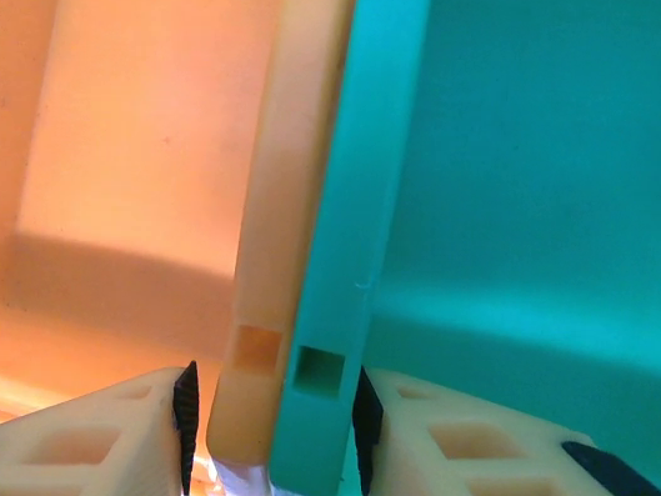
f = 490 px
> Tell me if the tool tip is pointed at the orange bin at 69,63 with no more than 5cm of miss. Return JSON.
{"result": false}
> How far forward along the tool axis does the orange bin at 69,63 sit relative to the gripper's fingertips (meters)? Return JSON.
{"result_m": 0.099}
